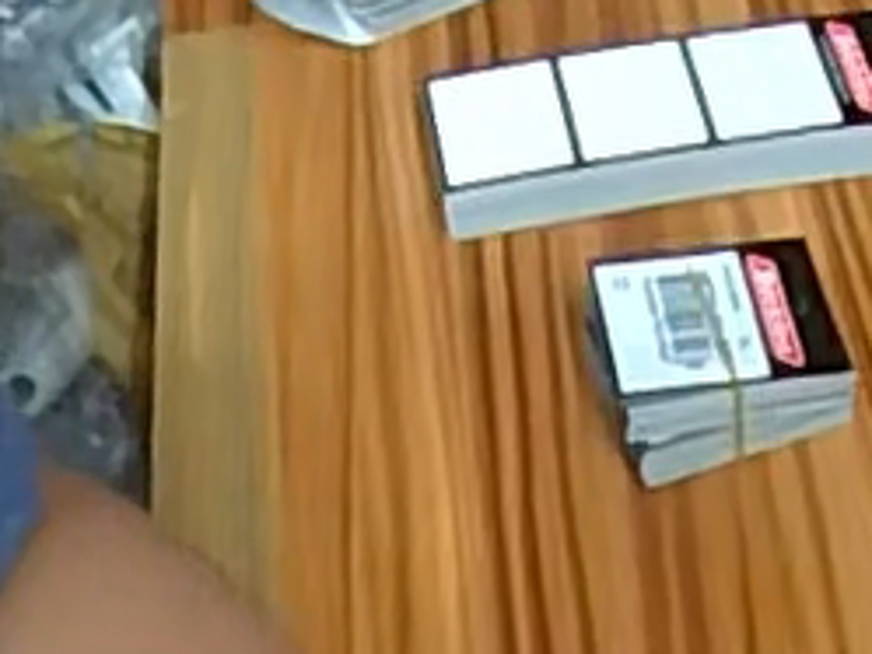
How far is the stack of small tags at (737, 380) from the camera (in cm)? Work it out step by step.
Edges: (600, 384), (830, 309)
Physical span ≈ 5.4 cm
Span in pixels = √((830 - 600)² + (384 - 309)²) = 242 px
Focal length ≈ 2010 px
Depth = focal length · physical span / span in pixels = 2010 · 5.4 / 242 = 44.9 cm
